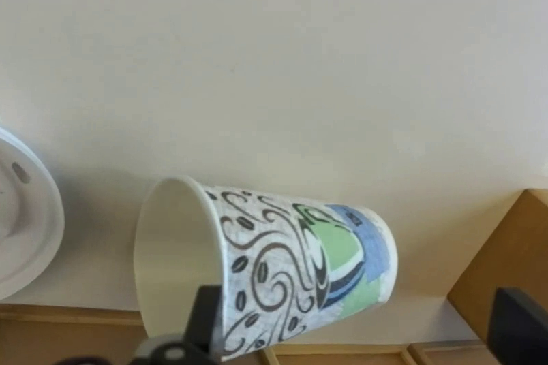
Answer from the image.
* **required jaw opening for the cup:** 7.1cm
* **the cup size along longest axis:** 13.2cm
* **the cup z distance from camera:** 21.1cm
